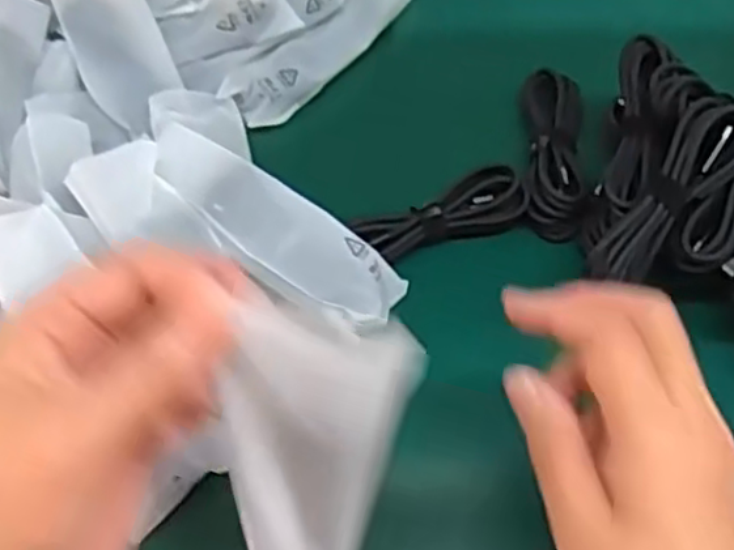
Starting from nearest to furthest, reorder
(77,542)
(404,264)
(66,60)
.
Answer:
(77,542) < (404,264) < (66,60)

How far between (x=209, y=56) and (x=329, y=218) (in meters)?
0.155

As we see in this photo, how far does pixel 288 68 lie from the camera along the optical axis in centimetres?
52.3

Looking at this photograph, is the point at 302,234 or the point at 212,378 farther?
the point at 302,234

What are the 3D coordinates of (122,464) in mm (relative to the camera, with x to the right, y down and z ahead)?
(-68, 52, 246)

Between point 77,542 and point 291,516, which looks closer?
point 77,542

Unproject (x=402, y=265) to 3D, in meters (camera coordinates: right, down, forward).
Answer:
(0.018, -0.005, 0.461)

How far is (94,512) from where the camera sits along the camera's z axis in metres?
0.242

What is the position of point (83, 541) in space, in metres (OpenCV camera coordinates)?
(-0.077, 0.073, 0.243)

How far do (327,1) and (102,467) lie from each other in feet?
1.231

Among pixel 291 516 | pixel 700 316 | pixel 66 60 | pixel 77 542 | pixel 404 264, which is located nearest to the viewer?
pixel 77 542

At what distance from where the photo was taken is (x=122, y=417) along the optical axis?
236 mm

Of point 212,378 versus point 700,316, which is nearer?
point 212,378

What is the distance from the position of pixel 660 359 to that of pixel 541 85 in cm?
26.2

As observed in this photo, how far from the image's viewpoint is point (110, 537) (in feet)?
0.839

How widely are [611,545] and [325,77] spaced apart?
1.111 feet

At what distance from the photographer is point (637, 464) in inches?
11.07

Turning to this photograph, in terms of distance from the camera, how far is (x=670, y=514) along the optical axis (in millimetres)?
276

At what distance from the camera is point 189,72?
520 millimetres

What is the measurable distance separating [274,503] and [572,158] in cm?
27.2

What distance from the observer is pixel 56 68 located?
51.3 cm

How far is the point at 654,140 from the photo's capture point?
1.433 feet

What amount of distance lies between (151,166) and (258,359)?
0.210 meters
